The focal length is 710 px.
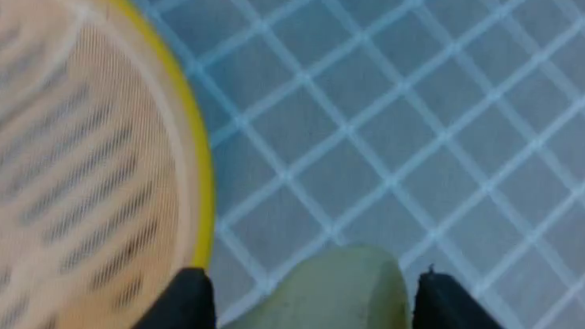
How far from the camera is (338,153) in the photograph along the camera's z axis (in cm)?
39.8

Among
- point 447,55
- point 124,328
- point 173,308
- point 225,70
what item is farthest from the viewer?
point 447,55

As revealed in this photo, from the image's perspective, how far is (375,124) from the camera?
0.412m

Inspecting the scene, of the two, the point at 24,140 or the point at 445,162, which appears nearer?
the point at 24,140

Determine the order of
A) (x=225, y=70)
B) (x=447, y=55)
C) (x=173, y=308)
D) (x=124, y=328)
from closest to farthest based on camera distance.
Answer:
1. (x=173, y=308)
2. (x=124, y=328)
3. (x=225, y=70)
4. (x=447, y=55)

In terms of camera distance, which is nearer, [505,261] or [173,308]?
[173,308]

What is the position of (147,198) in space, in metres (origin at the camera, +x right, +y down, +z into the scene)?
(-0.065, 0.015, 0.322)

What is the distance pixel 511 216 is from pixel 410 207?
0.219 feet

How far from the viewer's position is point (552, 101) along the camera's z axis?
459mm

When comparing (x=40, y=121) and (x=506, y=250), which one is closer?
(x=40, y=121)

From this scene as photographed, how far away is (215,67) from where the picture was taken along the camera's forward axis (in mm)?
390

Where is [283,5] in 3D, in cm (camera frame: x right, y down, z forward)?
(-0.5, -9.4, 41.8)

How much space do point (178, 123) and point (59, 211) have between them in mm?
64

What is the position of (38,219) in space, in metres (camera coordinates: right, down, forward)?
(-0.109, 0.023, 0.310)

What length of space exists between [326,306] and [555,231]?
1.145ft

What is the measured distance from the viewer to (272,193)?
0.378 meters

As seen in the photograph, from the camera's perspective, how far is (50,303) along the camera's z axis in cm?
30.2

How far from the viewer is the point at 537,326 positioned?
0.403 metres

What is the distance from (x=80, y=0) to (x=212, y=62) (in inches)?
3.37

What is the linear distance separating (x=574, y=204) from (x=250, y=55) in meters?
0.217

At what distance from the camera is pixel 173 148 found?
32.4 centimetres

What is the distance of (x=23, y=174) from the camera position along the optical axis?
0.312 m

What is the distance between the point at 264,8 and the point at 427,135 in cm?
12.1
